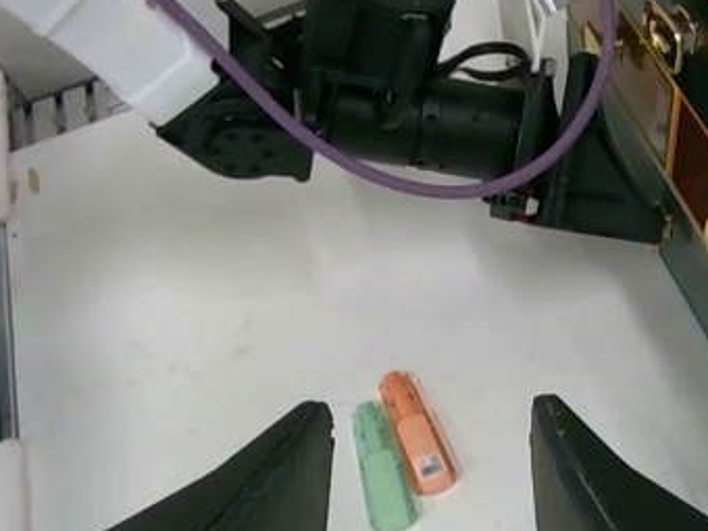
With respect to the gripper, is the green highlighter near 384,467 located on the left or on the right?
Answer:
left
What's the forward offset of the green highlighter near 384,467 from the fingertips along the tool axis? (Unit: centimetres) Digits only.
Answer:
16.5
